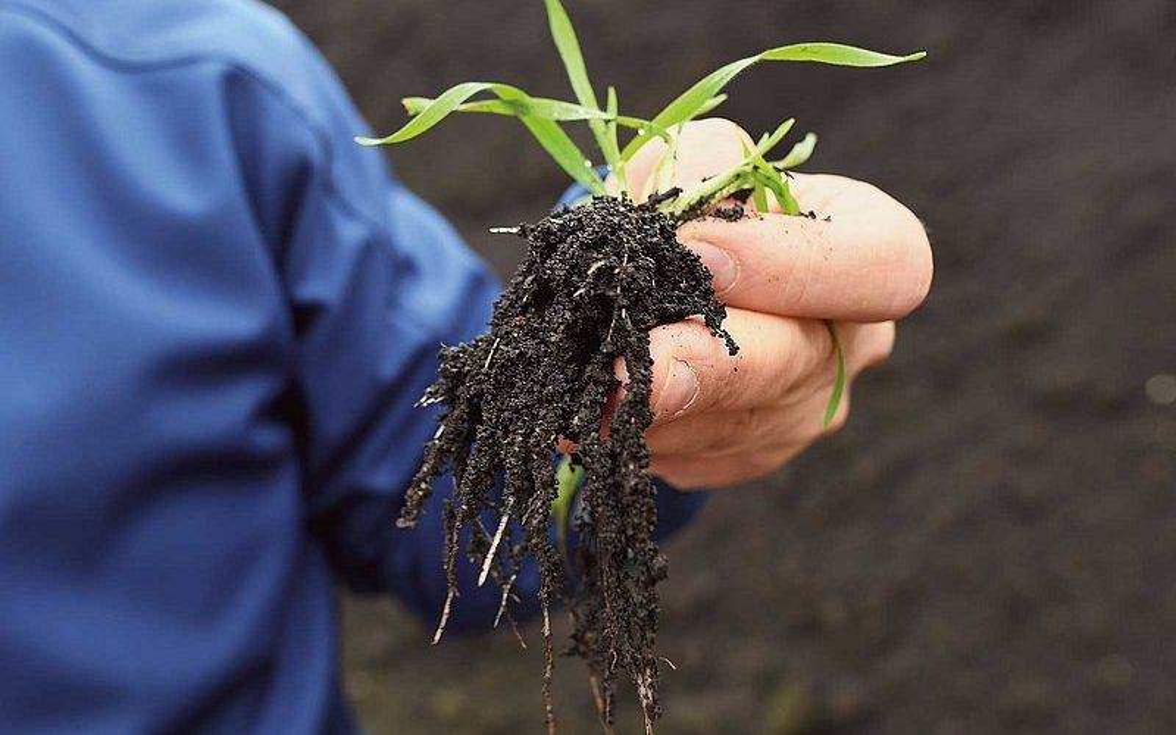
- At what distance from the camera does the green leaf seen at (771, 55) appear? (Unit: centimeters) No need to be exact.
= 40
